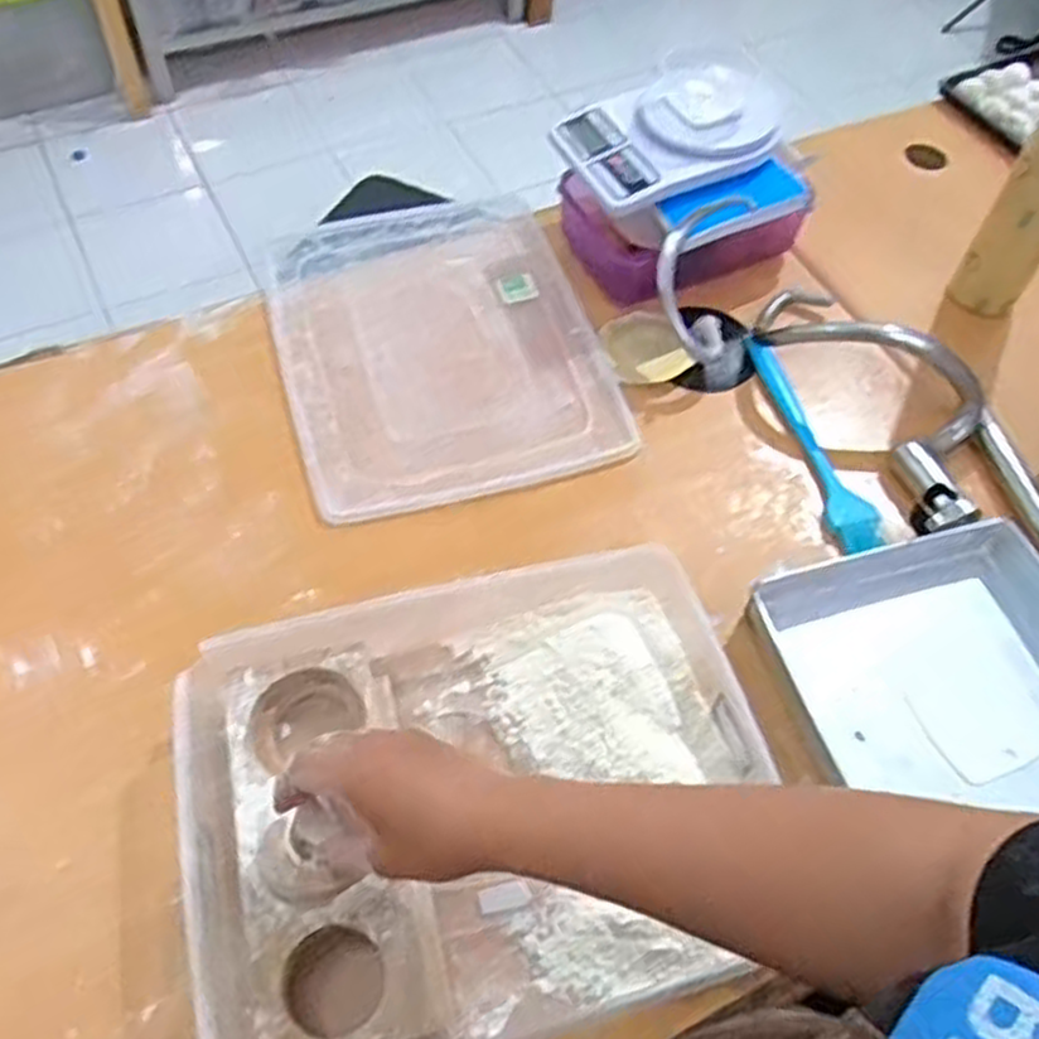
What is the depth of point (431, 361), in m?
0.850
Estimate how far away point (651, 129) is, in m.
0.811
